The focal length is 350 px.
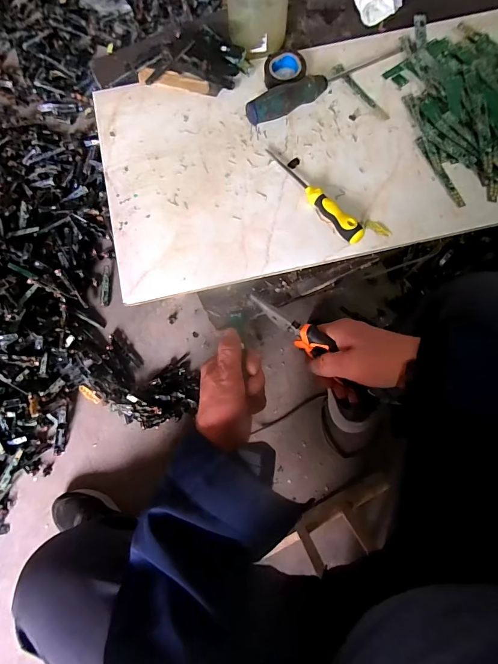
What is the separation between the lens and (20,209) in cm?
78.8

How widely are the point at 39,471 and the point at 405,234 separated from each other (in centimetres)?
83.0

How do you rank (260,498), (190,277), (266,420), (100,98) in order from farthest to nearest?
1. (266,420)
2. (100,98)
3. (190,277)
4. (260,498)

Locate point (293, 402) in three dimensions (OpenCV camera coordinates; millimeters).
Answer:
(98, 155, 766)

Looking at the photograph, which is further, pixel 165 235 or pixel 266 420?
pixel 266 420

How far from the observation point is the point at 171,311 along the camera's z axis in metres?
0.82

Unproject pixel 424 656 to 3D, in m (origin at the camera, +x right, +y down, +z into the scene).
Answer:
(0.133, 0.245, 0.262)

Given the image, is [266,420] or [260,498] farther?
[266,420]

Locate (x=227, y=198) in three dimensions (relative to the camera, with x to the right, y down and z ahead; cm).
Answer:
(-2.6, -15.5, 40.3)

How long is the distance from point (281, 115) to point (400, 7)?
24.2 cm

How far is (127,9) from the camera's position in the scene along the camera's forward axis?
3.177ft

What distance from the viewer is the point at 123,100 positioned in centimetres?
43.1

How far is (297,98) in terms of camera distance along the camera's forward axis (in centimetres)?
40.7

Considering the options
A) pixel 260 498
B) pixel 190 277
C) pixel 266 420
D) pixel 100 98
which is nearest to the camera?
pixel 260 498

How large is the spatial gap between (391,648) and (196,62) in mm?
637

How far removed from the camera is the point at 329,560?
68.6cm

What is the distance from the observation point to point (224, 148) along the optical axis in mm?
417

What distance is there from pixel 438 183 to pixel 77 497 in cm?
82.0

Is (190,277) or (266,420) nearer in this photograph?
(190,277)

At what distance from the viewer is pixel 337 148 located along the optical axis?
41.6 cm

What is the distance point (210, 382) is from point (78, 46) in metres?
1.11

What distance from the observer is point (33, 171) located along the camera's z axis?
33.78 inches

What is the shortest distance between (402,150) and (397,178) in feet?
0.13
